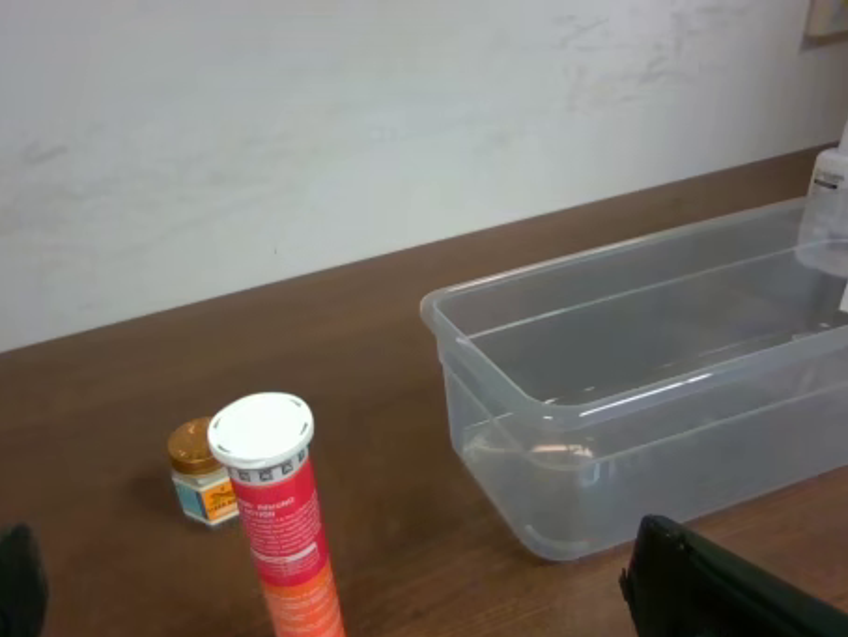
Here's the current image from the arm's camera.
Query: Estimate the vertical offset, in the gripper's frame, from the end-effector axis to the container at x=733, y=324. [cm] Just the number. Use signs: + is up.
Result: -9.8
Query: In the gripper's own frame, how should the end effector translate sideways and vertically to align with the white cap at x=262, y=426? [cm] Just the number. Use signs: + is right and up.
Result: (-2.3, -3.3)
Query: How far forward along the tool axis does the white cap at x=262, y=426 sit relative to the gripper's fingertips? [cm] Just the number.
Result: 8.3
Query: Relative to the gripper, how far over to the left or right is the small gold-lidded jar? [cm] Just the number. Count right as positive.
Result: -7.7
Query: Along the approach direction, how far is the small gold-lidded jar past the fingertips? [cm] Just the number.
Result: 19.4
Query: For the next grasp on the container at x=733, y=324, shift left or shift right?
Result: right
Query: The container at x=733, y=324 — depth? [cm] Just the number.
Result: 40.6
